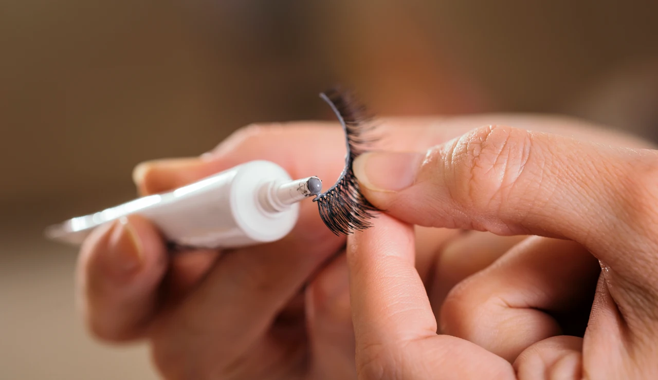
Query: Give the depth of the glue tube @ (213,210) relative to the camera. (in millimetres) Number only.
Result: 139
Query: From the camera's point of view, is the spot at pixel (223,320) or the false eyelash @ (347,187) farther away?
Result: spot at pixel (223,320)
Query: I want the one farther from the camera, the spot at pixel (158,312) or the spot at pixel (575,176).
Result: spot at pixel (158,312)
